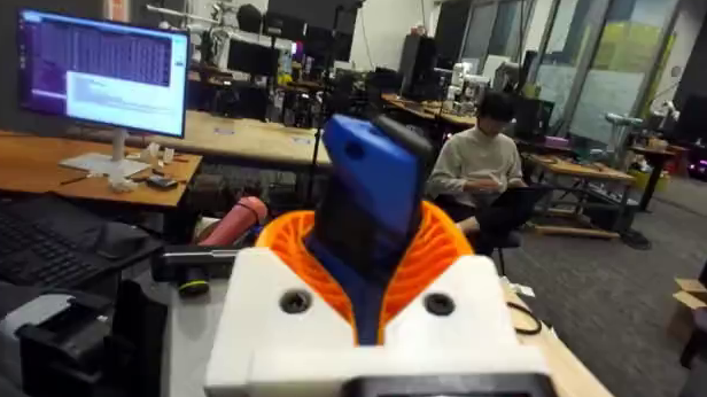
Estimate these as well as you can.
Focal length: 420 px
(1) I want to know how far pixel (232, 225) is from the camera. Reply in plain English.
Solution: Maybe 1.07 m.
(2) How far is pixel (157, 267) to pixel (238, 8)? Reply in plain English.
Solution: Somewhere around 5.08 m.
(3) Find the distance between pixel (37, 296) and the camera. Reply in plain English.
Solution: I'd estimate 0.38 m.
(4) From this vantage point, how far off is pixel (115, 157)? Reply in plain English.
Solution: I'd say 1.63 m.
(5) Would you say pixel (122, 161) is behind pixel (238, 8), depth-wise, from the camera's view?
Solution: no
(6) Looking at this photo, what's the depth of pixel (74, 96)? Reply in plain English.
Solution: Approximately 1.49 m.
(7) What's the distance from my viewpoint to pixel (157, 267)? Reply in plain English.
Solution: Looks like 0.29 m.
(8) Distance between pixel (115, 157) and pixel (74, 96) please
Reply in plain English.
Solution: I get 0.26 m.
